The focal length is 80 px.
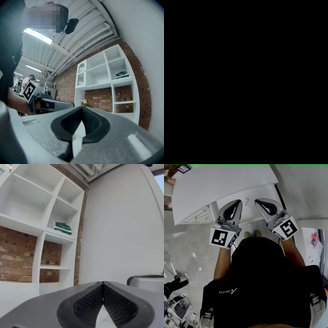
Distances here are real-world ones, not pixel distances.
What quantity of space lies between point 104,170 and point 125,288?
6.395ft

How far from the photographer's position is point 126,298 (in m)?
0.057

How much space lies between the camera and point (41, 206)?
0.806 m

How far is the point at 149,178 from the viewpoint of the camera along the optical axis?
1.793 feet

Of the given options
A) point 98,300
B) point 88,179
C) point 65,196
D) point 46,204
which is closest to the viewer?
point 98,300

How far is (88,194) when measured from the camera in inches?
56.19

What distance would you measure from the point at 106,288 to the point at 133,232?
76.1 cm

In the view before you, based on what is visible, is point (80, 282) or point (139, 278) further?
point (80, 282)

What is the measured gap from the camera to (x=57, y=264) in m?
0.964

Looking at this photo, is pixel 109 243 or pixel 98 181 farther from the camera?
pixel 98 181

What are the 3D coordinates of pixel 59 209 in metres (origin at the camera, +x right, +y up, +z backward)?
(-0.260, 0.402, -0.843)

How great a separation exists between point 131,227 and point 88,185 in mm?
1551

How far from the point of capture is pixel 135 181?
0.701 meters

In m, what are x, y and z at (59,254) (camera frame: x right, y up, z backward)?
(-0.276, -0.101, -1.002)

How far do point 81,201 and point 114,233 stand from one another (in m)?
0.548

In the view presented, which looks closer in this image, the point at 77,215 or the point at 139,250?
the point at 139,250

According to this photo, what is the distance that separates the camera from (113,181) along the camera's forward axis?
3.317 ft

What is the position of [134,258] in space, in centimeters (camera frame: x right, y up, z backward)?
(47.0, -12.1, -61.1)

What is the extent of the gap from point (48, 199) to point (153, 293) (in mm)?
912

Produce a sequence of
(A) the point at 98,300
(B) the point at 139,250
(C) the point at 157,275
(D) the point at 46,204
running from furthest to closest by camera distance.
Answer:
(D) the point at 46,204 > (B) the point at 139,250 > (C) the point at 157,275 > (A) the point at 98,300

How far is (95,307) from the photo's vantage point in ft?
0.282

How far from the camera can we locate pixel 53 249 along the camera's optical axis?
0.955 metres

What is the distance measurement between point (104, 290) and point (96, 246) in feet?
2.973
